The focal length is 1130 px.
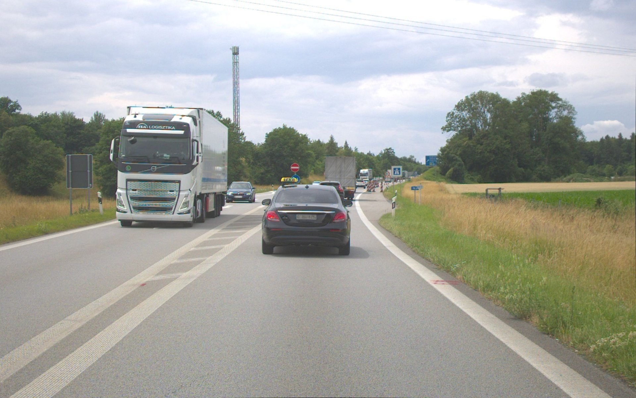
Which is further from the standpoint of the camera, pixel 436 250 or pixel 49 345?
pixel 436 250

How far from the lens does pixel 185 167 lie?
37390mm

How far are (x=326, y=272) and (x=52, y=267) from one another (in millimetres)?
4723

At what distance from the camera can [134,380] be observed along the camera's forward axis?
8496mm

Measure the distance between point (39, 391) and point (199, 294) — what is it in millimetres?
6951

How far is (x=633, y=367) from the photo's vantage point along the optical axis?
29.0 feet

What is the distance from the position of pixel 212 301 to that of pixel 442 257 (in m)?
8.69

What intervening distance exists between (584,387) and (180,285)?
331 inches

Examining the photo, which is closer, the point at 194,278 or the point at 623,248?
the point at 194,278

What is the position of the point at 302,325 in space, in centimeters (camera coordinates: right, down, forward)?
(-14, 133, 1166)

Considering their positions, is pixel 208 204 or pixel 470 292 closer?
pixel 470 292

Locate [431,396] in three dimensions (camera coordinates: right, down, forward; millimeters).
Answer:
(811, 1401, 7941)

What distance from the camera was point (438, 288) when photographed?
52.2 feet

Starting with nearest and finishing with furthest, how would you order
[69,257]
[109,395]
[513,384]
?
1. [109,395]
2. [513,384]
3. [69,257]

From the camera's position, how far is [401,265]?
796 inches

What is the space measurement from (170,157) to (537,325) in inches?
1042

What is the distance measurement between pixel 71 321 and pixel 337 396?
4.88 m

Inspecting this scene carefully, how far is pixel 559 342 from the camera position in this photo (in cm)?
1074

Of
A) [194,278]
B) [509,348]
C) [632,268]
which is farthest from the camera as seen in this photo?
[632,268]

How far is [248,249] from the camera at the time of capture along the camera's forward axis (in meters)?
24.5

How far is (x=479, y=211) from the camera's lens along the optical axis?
1618 inches

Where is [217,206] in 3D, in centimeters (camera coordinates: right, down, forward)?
(-365, 41, 4205)

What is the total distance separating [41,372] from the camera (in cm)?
880
